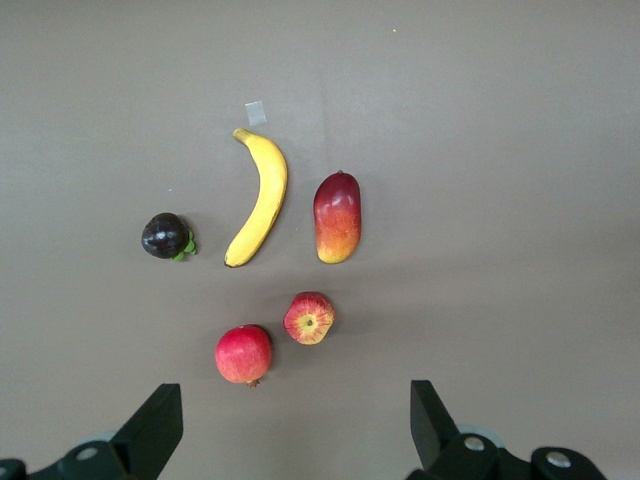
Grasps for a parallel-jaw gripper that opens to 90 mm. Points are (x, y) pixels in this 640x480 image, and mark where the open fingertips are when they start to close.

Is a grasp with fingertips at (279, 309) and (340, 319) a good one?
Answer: Yes

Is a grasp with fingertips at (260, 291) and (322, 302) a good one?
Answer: No

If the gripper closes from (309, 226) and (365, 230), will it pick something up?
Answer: Yes

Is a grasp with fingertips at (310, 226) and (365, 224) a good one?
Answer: Yes

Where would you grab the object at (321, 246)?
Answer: [[307, 217], [368, 216]]

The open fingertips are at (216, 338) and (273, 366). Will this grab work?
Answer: Yes

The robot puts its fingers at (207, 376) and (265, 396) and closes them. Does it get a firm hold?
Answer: No

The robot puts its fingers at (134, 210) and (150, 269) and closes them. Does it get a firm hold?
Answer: No

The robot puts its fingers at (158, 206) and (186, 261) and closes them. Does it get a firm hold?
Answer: Yes

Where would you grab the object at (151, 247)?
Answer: [[157, 206], [179, 264]]

